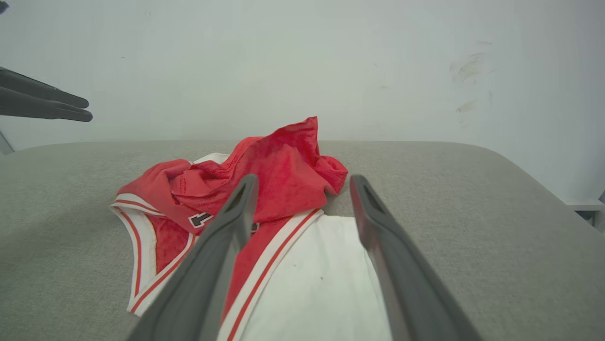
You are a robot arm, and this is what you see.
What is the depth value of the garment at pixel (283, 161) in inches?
10.0 in.
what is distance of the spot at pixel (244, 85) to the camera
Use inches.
23.0 in.
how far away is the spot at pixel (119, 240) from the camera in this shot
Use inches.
9.7 in.
